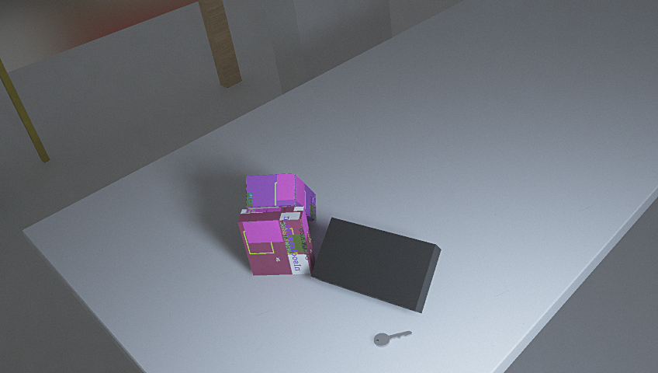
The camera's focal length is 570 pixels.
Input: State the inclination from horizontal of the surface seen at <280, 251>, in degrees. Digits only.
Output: 90
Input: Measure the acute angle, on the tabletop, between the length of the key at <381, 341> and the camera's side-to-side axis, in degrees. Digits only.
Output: 1
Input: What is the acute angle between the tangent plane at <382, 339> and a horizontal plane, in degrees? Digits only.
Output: 1
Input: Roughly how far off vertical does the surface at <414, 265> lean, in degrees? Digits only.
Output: 54
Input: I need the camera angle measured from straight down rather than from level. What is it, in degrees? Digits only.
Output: 56
